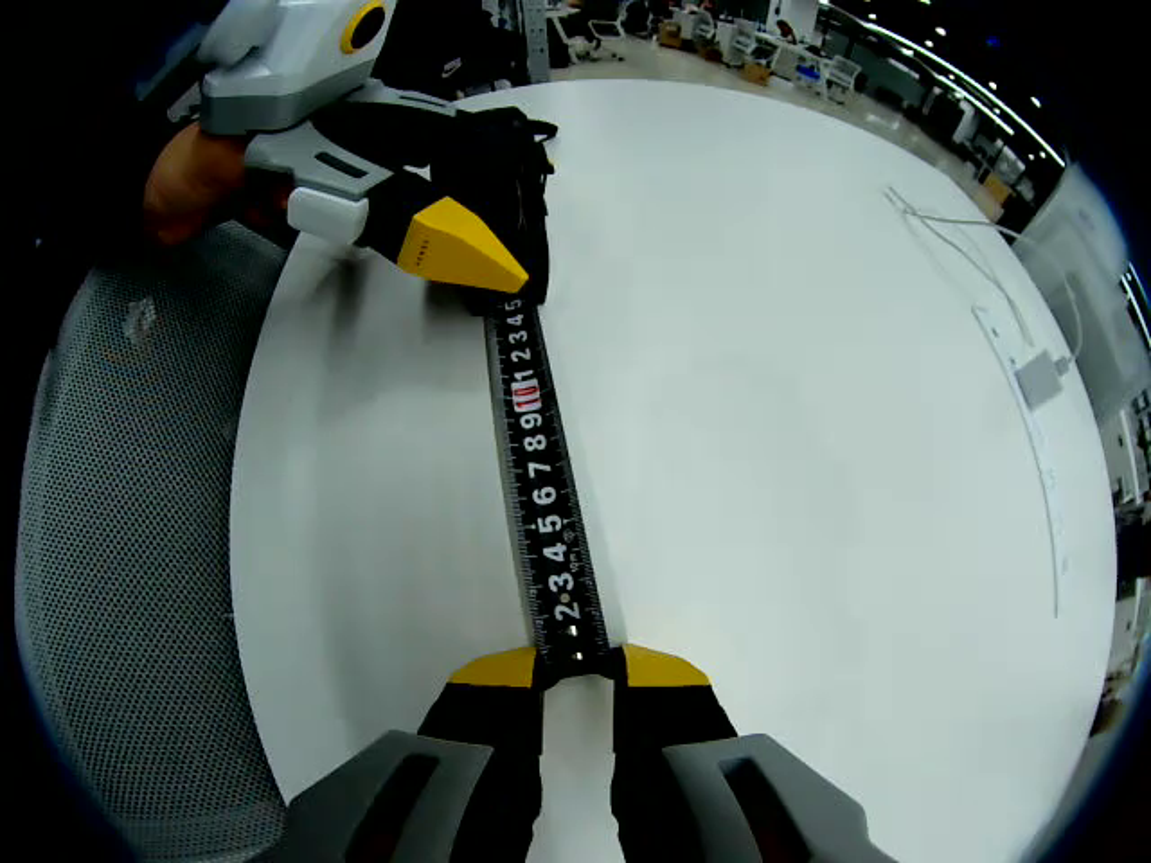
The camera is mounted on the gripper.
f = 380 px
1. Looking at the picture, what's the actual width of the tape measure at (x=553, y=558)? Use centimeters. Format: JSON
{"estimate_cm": 2.3}
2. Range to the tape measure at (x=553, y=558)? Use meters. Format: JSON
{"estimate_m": 0.114}
